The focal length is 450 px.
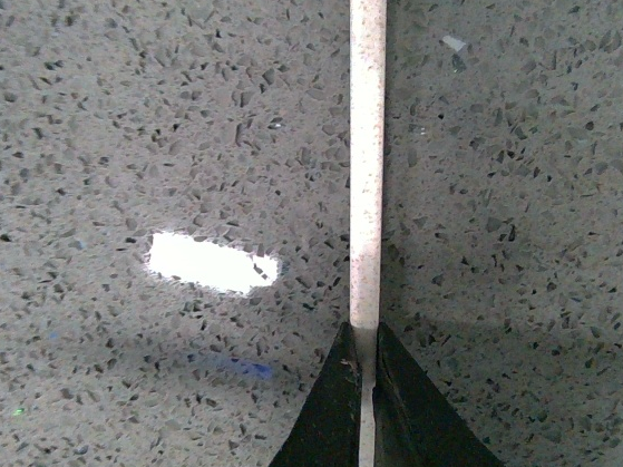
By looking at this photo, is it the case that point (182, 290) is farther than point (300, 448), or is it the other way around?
point (182, 290)

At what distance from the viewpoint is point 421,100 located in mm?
95

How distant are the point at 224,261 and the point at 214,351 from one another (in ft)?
0.07

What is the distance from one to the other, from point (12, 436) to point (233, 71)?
11.0 cm

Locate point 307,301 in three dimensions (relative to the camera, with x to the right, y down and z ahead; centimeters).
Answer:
(-0.1, 1.6, 10.4)

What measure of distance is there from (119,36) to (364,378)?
9.4cm

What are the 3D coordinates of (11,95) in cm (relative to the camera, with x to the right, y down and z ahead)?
(-7.0, -3.2, 10.3)

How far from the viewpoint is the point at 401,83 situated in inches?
3.74

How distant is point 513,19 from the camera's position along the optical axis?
0.09 m

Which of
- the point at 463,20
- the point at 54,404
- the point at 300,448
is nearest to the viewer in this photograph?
the point at 300,448

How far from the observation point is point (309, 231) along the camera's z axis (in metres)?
0.10

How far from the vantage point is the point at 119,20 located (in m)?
0.10

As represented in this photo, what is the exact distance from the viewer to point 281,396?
10.9cm

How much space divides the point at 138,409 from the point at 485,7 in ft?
0.41

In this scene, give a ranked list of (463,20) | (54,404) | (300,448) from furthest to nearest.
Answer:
(54,404) → (463,20) → (300,448)

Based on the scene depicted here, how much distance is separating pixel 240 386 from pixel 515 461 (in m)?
0.07

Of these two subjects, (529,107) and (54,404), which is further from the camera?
(54,404)

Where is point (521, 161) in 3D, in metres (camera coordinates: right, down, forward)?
(0.046, -0.016, 0.096)

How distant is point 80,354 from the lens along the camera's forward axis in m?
0.11

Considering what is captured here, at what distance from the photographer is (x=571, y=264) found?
3.89 inches

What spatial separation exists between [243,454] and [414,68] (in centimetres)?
10.1

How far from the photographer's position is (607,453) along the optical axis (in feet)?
0.34
